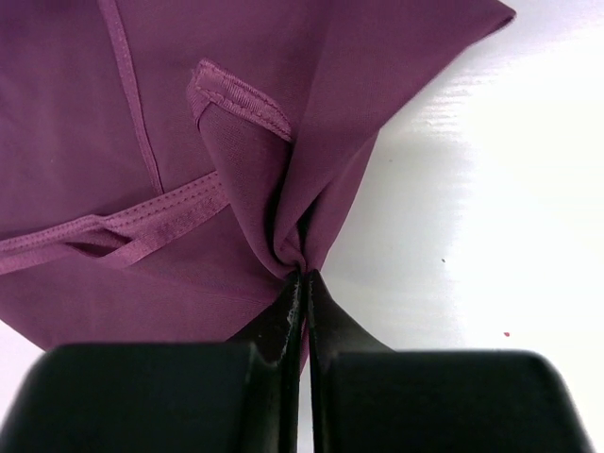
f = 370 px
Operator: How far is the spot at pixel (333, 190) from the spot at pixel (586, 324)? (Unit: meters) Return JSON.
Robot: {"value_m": 0.101}
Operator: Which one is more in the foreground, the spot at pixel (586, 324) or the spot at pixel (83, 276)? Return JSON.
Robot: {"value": "spot at pixel (586, 324)"}
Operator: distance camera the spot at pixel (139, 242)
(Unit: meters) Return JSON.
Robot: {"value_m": 0.174}
